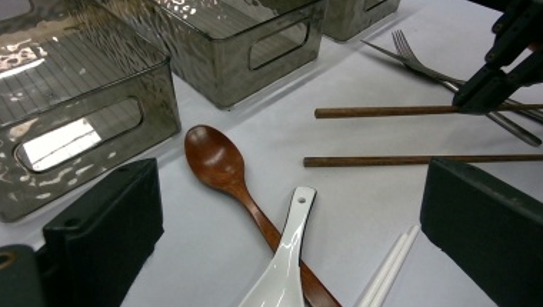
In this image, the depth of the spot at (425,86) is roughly 352 mm.
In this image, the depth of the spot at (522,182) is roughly 269 mm.
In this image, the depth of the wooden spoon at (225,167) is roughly 249 mm.
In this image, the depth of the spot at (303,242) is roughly 224 mm.
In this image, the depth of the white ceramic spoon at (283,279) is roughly 195 mm.
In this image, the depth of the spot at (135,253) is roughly 76 mm.
